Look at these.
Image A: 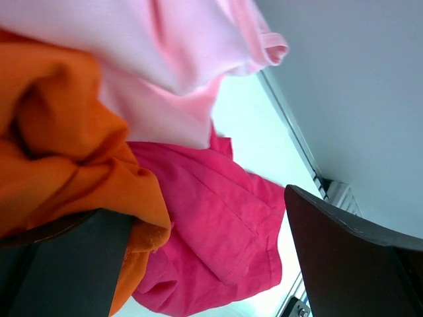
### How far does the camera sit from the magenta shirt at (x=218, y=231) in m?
0.223 m

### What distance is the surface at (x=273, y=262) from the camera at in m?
0.326 m

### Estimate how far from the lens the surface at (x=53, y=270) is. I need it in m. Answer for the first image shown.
0.074 m

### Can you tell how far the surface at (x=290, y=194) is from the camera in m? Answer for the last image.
0.144 m

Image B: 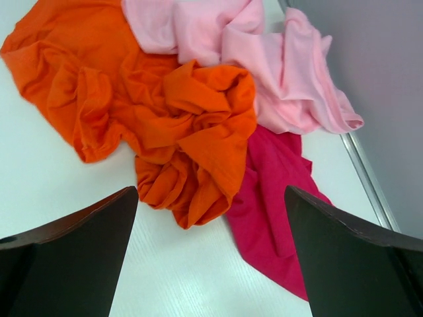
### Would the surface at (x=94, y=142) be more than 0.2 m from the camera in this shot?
yes

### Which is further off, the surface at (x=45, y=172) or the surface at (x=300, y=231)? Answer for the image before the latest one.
the surface at (x=300, y=231)

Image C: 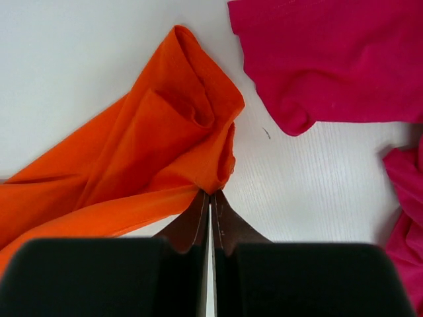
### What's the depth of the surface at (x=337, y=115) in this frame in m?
0.224 m

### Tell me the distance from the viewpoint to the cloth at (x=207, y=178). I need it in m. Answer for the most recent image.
0.138 m

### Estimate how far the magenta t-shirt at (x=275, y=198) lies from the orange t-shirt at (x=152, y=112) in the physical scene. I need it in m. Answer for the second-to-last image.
0.206 m

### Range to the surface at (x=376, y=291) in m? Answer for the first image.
0.069 m

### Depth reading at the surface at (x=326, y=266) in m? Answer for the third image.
0.031 m

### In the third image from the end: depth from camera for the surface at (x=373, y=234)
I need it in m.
0.079 m

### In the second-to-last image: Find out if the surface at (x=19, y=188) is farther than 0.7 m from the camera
no

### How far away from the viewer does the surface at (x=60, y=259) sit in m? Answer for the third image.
0.032 m

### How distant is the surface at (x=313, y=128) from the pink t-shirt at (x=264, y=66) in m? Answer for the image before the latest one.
0.154 m

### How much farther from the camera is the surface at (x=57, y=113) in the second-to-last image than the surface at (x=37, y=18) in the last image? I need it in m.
0.096 m

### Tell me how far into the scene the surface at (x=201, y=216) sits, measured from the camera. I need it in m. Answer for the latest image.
0.099 m

